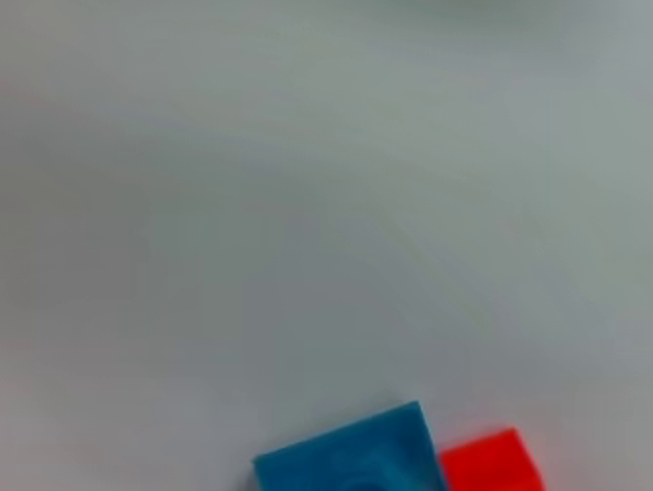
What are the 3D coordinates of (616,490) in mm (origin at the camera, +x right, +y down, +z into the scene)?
(54, 45, 222)

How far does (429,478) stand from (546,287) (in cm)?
4.3

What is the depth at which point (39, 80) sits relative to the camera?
23.5cm

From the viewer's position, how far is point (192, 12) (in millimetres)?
236

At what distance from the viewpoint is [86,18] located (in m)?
0.24

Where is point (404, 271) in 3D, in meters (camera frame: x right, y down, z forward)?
(0.015, 0.005, 0.228)

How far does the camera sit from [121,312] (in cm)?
22.8

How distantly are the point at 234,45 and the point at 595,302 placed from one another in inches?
3.40

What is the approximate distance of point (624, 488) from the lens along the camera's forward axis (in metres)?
0.22

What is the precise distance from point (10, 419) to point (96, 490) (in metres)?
0.02

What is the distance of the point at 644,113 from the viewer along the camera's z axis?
23.1 centimetres

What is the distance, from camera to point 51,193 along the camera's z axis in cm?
23.1

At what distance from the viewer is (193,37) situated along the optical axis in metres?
0.23

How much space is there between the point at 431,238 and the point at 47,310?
74 millimetres

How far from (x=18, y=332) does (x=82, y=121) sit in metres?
0.04

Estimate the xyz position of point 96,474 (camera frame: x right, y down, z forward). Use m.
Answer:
(-0.042, 0.042, 0.224)

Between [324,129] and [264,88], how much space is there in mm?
15

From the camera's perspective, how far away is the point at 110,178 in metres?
0.23
